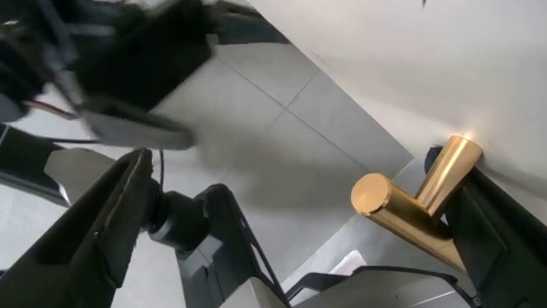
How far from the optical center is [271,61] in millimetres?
632

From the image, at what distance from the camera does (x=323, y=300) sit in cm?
67.1

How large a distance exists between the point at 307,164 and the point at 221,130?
220mm

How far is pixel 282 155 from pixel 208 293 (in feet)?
1.180

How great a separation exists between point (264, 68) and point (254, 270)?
1.140 ft

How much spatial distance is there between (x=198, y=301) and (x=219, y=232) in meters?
0.103

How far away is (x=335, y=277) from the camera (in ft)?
2.336

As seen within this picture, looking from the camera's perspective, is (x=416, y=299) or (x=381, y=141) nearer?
(x=416, y=299)

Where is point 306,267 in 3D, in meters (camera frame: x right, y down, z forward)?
(0.094, 0.328, 1.024)

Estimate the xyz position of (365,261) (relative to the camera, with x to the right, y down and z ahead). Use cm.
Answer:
(23.4, 27.2, 90.6)

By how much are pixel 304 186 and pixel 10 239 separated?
2.058 ft

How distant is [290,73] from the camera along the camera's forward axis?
2.152ft

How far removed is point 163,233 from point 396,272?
0.381 m

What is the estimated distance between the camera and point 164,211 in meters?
0.519

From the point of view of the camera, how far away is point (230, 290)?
0.460m

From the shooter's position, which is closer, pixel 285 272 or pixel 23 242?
pixel 23 242

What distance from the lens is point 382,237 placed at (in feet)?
2.960

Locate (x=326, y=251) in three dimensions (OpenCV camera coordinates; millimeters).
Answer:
(148, 274, 1002)

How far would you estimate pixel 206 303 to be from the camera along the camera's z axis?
479 mm

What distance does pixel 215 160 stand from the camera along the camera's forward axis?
2.413 feet
